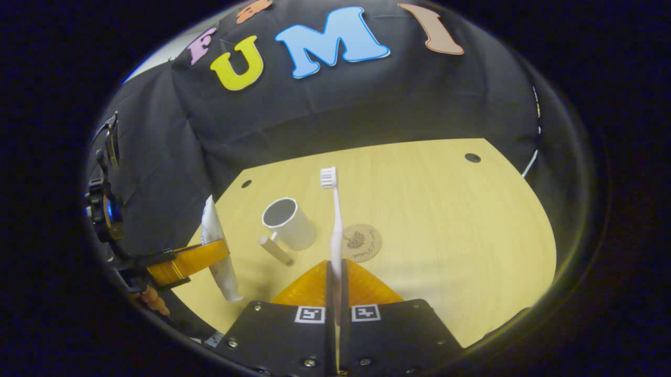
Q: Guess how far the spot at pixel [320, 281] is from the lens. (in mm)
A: 104 mm.
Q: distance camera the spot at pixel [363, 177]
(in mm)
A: The camera is 470 mm from the spot at pixel [363, 177].
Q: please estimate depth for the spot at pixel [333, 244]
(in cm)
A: About 14.2 cm from the camera.
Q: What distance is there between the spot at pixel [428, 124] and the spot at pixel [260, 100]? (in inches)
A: Close to 26.9 in.
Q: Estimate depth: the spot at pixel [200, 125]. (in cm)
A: 69.3 cm or so.
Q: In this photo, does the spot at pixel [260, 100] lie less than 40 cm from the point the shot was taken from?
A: No.
